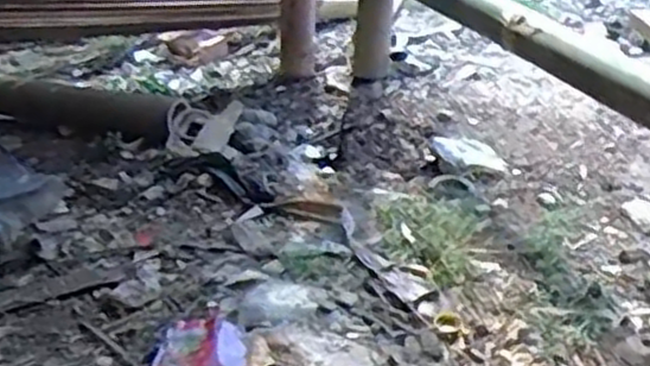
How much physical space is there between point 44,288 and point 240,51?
1024mm

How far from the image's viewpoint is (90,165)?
53.77 inches

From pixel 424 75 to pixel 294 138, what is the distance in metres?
0.34

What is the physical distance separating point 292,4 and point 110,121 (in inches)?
20.96

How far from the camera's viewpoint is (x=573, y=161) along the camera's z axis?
1.35 m

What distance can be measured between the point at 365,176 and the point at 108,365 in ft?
1.83

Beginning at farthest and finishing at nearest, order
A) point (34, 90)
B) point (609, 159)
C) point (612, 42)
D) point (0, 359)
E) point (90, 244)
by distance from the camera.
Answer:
point (612, 42) > point (34, 90) > point (609, 159) > point (90, 244) > point (0, 359)

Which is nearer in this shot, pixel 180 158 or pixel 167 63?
pixel 180 158

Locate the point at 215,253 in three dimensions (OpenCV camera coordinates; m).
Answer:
(-0.144, 0.093, 1.112)

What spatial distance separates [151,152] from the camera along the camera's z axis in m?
1.42

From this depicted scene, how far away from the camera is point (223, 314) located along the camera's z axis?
94.7 centimetres

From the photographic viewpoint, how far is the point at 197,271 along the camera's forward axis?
106.8 centimetres

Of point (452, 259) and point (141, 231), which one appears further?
point (141, 231)

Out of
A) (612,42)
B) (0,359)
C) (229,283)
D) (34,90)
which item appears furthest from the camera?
(612,42)

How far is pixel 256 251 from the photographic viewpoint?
3.642 feet

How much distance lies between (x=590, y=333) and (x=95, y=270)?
604 mm

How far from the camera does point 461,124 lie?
147.9cm

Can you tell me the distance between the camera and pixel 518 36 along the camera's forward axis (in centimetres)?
115.3

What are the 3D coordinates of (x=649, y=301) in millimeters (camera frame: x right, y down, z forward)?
(388, 141, 994)

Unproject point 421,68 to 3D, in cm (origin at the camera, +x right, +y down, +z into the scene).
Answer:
(19.5, -23.0, 167.1)

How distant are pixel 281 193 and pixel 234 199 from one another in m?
0.07

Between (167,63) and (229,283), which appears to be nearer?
(229,283)

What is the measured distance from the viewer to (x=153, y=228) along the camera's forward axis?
1.19m
